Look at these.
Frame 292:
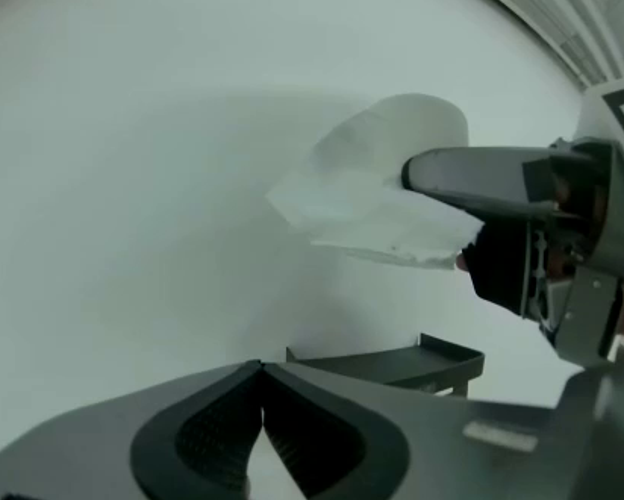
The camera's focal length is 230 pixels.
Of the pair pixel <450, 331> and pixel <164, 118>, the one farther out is pixel <450, 331>.
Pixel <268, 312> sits 22 cm from the camera.
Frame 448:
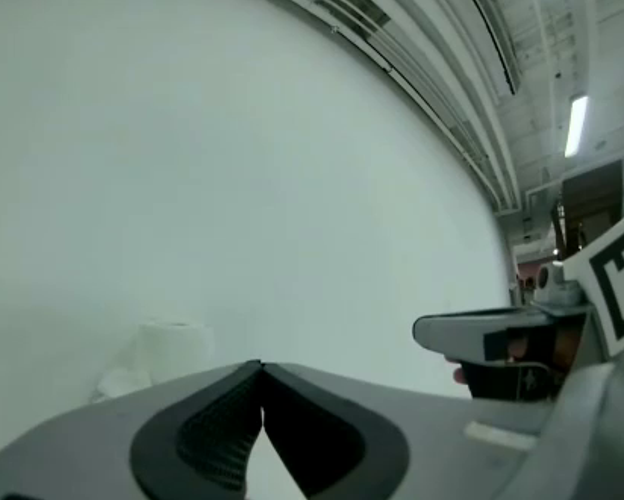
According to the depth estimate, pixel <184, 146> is 33 cm from the camera.
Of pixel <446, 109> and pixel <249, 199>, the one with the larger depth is pixel <446, 109>.
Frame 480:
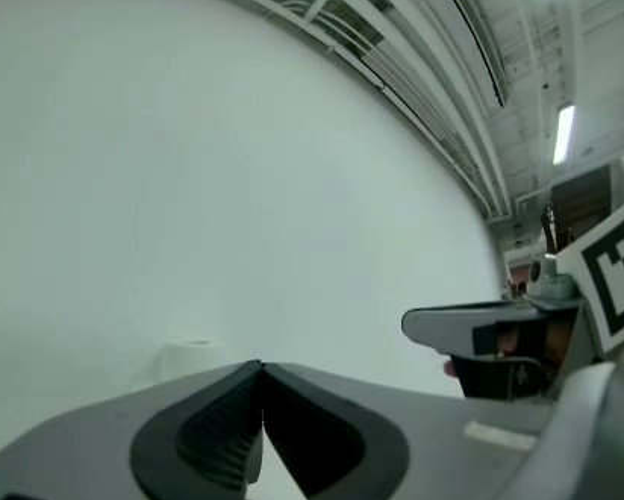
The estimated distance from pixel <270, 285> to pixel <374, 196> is 57 cm.
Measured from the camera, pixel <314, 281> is 50 cm away.
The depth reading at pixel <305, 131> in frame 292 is 25 cm.
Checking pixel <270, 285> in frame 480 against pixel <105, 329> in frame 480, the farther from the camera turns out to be pixel <270, 285> in frame 480.
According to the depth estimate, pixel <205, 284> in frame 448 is 31 cm from the camera.
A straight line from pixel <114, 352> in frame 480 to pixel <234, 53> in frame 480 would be 82 cm long.
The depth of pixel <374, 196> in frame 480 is 82 cm.
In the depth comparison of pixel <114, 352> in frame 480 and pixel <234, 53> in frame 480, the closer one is pixel <114, 352> in frame 480.
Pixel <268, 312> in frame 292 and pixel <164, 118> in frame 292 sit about 25 cm from each other.
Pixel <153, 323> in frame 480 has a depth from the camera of 26 cm.
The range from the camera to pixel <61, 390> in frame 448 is 15 cm.
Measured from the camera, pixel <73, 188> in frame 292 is 17 cm away.
